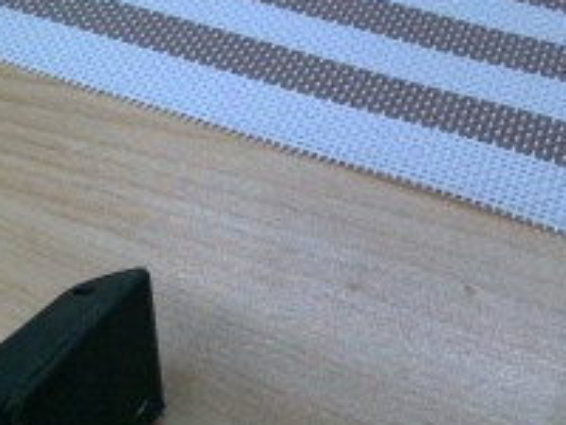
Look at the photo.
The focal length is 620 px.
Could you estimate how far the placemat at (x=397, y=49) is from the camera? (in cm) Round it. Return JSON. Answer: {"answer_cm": 14}
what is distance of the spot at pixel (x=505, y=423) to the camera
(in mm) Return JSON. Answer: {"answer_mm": 94}
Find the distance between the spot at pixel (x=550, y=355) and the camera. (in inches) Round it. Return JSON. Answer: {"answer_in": 4}
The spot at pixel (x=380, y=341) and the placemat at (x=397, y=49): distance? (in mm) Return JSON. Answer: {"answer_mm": 69}
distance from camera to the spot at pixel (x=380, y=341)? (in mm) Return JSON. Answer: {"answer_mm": 104}
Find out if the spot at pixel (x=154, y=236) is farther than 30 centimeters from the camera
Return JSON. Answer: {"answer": false}
